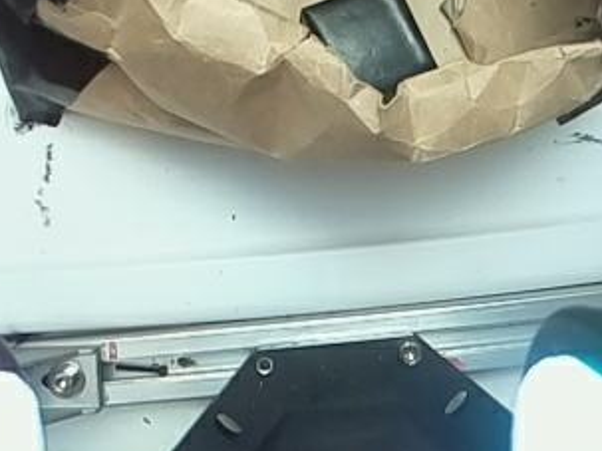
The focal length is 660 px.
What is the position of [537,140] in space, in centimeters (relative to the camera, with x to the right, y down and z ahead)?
(10.5, -3.7, 29.5)

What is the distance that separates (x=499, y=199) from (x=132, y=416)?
188 mm

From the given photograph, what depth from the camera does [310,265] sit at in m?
0.293

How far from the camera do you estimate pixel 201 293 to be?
0.292 metres

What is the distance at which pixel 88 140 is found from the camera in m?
0.287

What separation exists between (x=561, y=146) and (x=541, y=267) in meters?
0.054

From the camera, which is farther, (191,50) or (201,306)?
(201,306)

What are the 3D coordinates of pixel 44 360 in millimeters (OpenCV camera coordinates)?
(-112, 60, 288)

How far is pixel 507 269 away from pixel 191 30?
0.604 ft

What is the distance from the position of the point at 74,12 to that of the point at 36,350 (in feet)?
0.541

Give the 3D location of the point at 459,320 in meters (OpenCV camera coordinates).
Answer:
(0.069, 0.041, 0.297)

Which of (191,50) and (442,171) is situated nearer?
(191,50)

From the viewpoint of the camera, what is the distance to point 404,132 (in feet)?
0.621

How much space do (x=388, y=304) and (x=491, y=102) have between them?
0.127 meters

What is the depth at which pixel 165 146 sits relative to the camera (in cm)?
28.9

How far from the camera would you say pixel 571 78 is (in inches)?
7.64

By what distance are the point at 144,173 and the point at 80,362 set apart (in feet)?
0.285

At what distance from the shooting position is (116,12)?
0.185m

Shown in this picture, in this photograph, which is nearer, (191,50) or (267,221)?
(191,50)

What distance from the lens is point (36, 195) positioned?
0.288m

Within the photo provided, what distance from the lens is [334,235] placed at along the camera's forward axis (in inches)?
11.57
